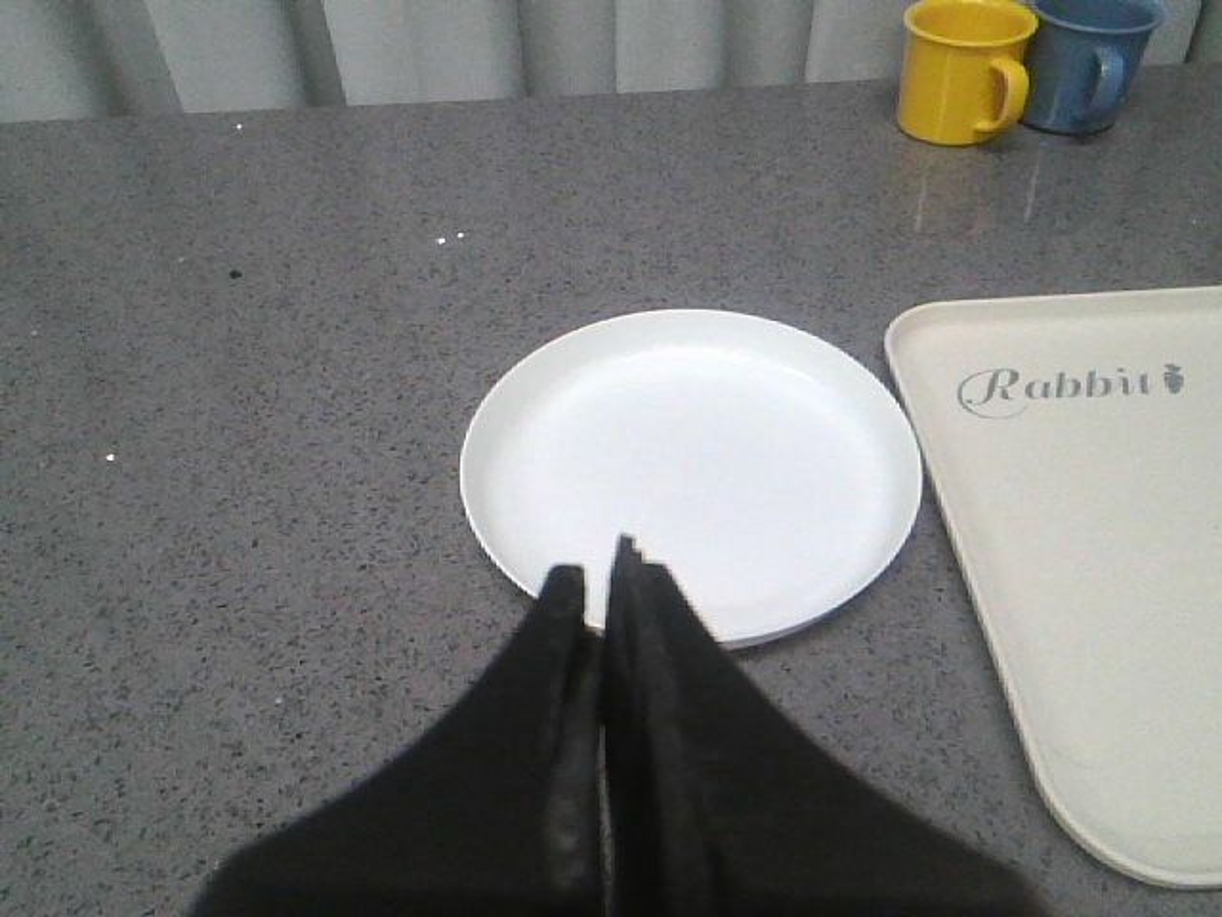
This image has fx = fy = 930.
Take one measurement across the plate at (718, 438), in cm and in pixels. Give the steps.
Physical size ~ 18.2 cm
Opposite edges: (464, 444), (917, 502)
Size in pixels = sqrt((917 - 464)**2 + (502 - 444)**2) = 457 px
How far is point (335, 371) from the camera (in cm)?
46.2
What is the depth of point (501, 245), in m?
0.538
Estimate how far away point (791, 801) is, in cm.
6.8
